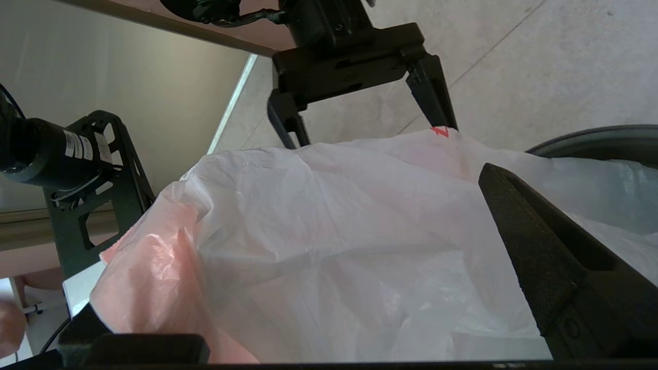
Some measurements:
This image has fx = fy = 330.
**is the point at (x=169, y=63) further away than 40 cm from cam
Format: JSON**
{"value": true}

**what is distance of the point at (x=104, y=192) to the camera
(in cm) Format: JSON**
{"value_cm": 48.1}

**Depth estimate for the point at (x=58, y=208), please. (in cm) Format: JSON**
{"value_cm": 48.2}

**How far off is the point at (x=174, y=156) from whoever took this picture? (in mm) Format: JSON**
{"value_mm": 1038}

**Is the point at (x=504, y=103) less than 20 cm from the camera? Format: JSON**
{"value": false}

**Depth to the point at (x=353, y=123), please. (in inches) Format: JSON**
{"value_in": 28.7}

